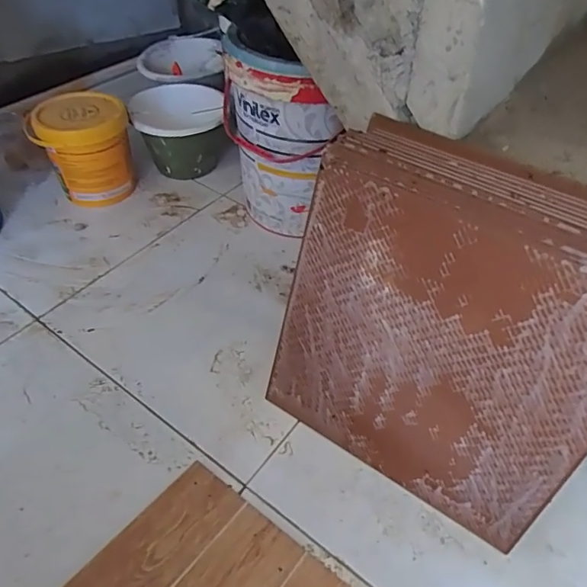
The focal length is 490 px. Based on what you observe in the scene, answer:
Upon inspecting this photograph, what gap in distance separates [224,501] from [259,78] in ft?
2.184

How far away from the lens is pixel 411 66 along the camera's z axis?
1.998 ft

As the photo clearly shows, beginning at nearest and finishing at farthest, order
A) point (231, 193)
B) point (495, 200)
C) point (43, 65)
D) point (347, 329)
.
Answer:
point (495, 200), point (347, 329), point (231, 193), point (43, 65)

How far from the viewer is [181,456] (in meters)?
0.728

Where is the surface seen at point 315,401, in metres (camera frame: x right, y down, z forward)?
(0.034, 0.161, 0.737)

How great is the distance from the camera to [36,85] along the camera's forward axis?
1421mm

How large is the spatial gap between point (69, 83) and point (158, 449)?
1.226 m

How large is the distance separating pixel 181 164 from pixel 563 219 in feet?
2.923

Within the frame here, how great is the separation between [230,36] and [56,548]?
0.854 metres

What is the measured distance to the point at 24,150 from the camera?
4.069ft

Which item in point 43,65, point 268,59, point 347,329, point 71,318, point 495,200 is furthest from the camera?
point 43,65

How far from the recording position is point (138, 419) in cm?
77.0

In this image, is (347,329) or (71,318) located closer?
(347,329)

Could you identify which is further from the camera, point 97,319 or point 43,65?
point 43,65

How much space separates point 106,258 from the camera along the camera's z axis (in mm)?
1017

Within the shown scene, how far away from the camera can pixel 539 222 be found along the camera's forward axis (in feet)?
1.703

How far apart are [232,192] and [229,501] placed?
741 mm

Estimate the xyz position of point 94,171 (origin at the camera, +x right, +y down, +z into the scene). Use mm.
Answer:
(-428, -262, 1064)

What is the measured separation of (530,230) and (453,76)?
0.212m

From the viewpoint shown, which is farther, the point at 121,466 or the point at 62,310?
the point at 62,310

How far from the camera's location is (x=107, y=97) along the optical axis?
3.563 feet

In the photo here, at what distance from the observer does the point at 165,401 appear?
79.4cm

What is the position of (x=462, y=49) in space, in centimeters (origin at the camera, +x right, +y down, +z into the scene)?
(19.2, -27.8, 56.1)
